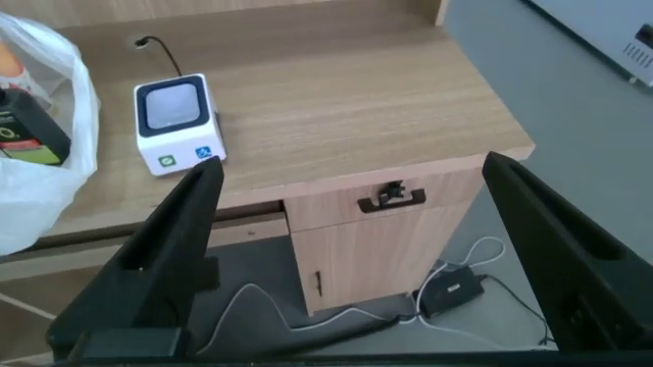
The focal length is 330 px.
Q1. How distant is the spot at pixel column 349, row 200 from the spot at pixel column 570, row 143? Measure in m.
A1. 1.450 m.

Q2. Distance from the spot at pixel column 367, row 112 to the spot at pixel column 193, row 128? Measure in m.
A2. 0.260 m.

Q3. closer to camera: the spot at pixel column 349, row 200 or the spot at pixel column 210, row 39?
A3. The spot at pixel column 349, row 200.

